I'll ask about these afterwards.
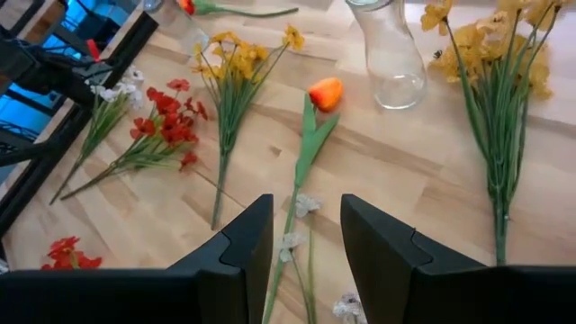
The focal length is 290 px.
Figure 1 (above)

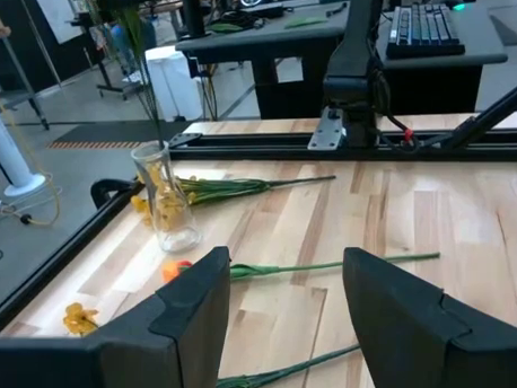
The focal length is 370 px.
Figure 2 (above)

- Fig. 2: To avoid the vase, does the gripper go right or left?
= right
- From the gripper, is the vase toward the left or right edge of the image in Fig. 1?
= right
